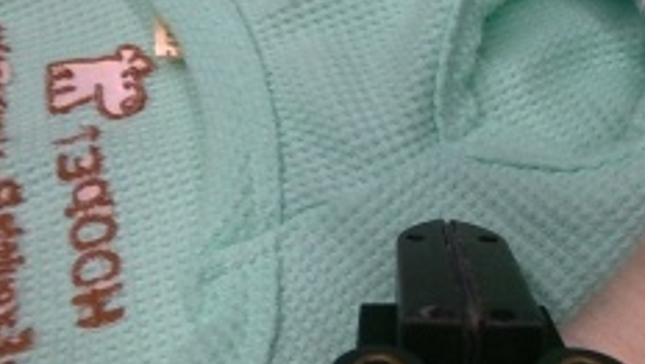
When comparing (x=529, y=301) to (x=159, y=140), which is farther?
(x=159, y=140)

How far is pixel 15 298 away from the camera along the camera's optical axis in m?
0.10

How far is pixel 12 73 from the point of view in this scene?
0.468ft

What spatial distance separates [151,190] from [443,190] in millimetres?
53

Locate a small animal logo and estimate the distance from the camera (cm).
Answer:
(95, 81), 13.8 cm

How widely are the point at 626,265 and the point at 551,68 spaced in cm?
4.3

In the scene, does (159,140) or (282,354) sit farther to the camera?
(159,140)

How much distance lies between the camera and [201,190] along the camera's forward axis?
11.2 centimetres

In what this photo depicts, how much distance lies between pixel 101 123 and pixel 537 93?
88 millimetres

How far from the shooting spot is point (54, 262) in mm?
106

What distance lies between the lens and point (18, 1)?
0.521 feet

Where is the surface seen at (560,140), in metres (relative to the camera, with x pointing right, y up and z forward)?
(0.044, 0.008, 0.109)

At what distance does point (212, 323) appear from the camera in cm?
9.4

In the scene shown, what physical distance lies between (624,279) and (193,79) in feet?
0.30

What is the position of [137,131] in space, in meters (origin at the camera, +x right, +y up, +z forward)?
(-0.036, 0.010, 0.126)

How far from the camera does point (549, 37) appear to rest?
0.12 meters

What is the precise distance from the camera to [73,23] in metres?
0.15
